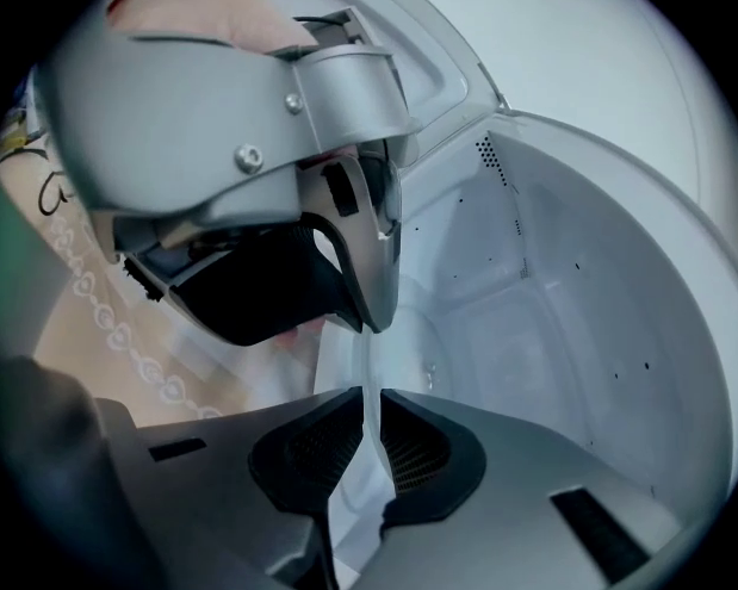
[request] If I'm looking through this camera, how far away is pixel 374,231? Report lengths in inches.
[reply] around 3.8 inches
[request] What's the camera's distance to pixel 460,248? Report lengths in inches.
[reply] around 9.7 inches
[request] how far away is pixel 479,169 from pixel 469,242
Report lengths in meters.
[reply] around 0.112 meters
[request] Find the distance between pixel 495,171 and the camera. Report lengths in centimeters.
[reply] around 13.5 centimeters
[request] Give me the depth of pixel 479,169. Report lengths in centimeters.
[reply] around 13.8 centimeters
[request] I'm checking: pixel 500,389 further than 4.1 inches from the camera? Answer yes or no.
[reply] yes
